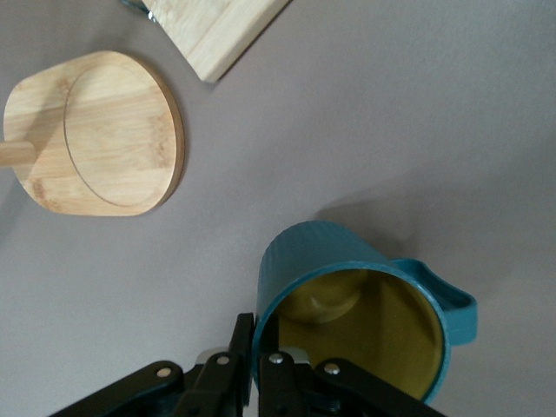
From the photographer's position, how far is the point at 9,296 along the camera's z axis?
434 mm

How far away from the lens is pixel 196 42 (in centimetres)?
25.0

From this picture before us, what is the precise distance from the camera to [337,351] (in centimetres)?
20.0

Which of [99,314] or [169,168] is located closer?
[169,168]

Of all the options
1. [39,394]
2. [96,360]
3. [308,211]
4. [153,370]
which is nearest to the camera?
[153,370]

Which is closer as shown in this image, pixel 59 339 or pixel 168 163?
pixel 168 163

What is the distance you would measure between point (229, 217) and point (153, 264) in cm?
10.4

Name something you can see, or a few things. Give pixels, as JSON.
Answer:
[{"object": "cup", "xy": [347, 296]}]

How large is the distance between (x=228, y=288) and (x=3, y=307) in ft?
1.165

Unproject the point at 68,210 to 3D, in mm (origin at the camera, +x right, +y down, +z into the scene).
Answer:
(-224, 1, 352)

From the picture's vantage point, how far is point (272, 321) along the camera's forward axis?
0.490 feet

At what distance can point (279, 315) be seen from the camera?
226 millimetres

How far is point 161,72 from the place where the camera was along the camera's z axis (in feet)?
0.948

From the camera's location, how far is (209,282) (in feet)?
1.025

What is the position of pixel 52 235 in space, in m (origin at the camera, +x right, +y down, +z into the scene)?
(-0.258, 0.029, 0.378)

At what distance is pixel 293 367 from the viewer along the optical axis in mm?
112

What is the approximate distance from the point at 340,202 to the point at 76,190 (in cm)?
26.0

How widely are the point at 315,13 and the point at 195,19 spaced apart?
88 millimetres
